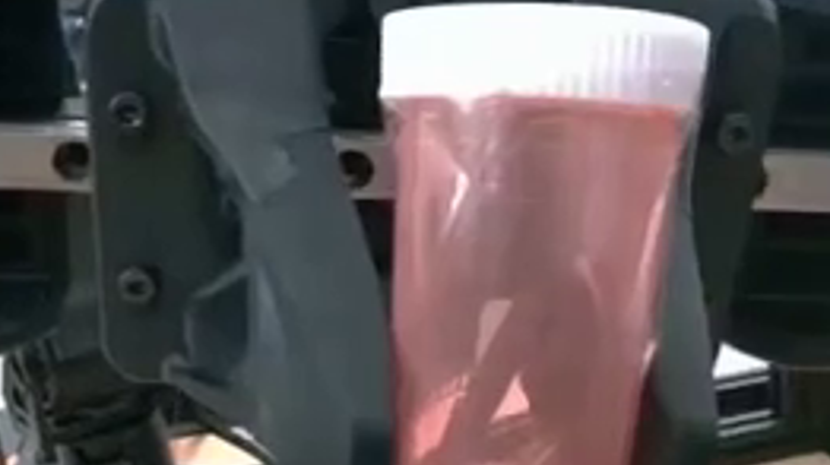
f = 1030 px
the white cap at x=476, y=52 depth value: 75 mm
est. length of the white cap at x=476, y=52: 25 mm
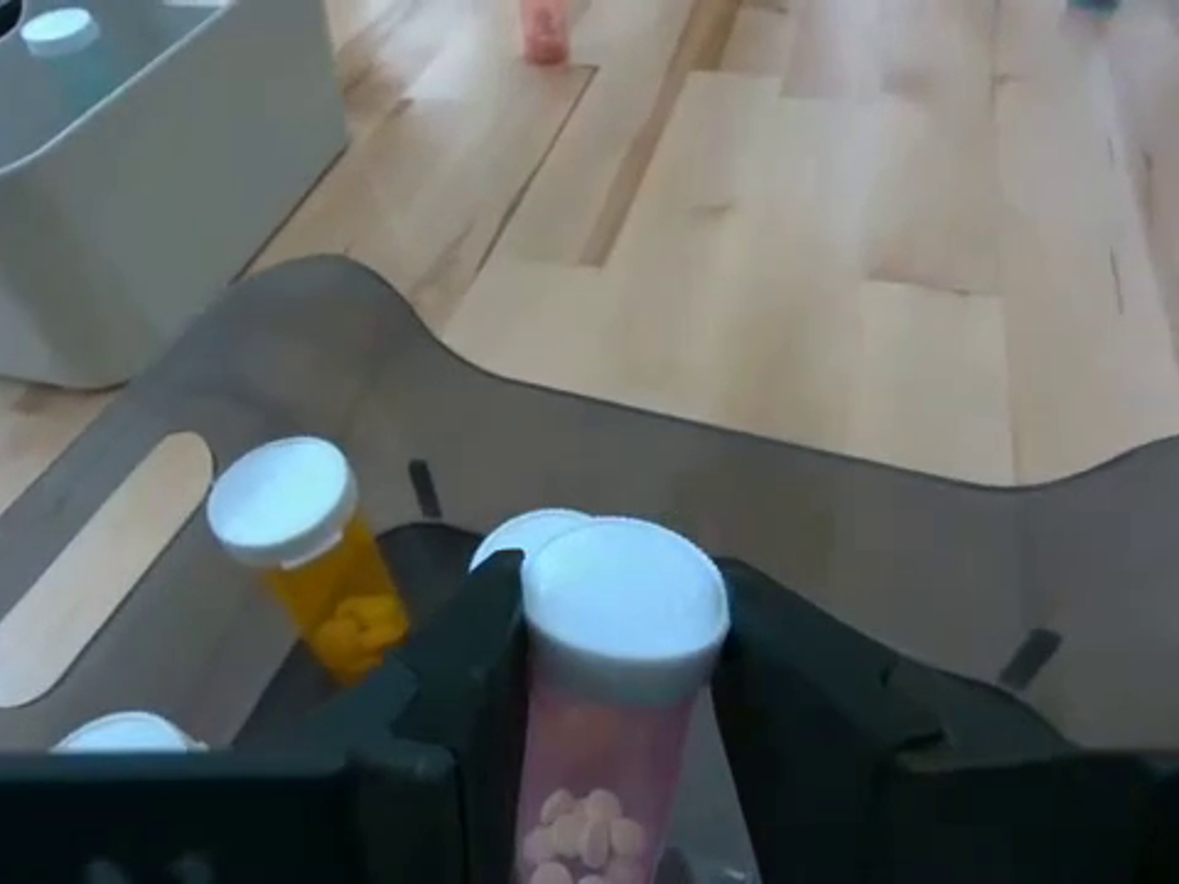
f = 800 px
the white cap at x=286, y=494 depth value: 146 mm
